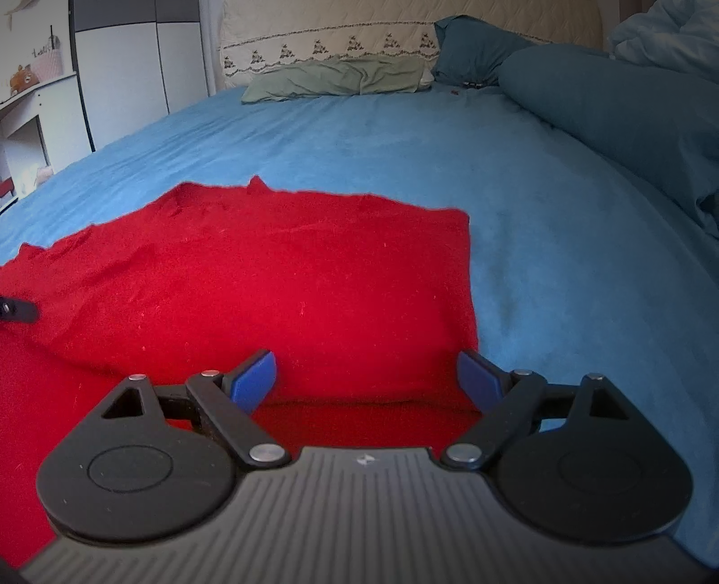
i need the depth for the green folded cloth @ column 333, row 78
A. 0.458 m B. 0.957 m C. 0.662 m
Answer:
B
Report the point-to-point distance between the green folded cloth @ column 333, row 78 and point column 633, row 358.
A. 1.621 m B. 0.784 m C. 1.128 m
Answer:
C
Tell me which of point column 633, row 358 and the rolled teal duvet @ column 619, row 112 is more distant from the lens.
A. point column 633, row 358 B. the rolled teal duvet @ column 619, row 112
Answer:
B
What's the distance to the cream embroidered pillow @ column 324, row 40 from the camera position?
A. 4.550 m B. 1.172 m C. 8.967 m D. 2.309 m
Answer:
B
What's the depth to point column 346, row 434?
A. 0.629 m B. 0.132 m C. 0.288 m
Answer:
B
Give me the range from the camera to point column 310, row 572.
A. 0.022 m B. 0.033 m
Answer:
B
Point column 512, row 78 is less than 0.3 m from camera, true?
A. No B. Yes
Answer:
A
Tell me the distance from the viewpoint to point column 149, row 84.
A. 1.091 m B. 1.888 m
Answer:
A
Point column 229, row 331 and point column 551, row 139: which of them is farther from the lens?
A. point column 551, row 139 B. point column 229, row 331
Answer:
A
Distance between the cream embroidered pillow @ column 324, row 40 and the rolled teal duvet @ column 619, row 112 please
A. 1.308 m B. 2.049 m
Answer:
A
